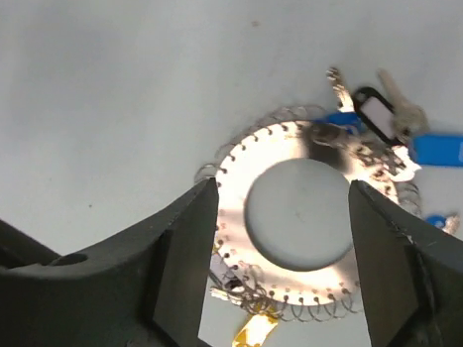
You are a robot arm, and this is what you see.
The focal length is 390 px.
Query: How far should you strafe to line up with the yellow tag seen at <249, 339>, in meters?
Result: Left by 0.03 meters
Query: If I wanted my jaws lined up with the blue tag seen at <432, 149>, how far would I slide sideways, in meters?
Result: Right by 0.10 meters
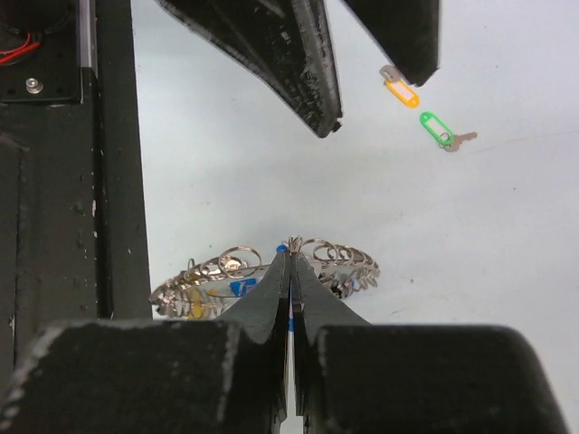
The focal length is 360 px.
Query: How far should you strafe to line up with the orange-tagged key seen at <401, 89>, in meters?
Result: Right by 0.13 meters
